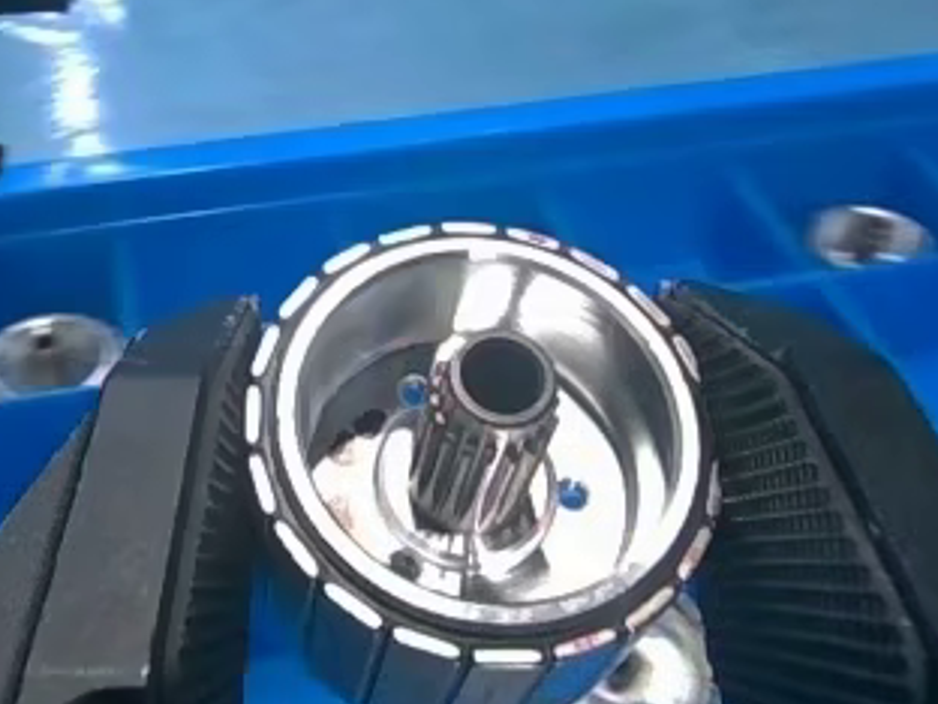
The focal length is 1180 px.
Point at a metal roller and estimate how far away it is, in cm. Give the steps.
Pixel: (482, 455)
Endpoints: (261, 518), (704, 430)
Apparent span = √((704 - 261)² + (518 - 430)²) = 452 px
Physical span ≈ 3.2 cm
Distance = focal length · physical span / apparent span = 1180 · 3.2 / 452 = 8.4 cm
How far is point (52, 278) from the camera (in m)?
0.292
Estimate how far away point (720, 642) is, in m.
0.087
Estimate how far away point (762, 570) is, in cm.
7.9
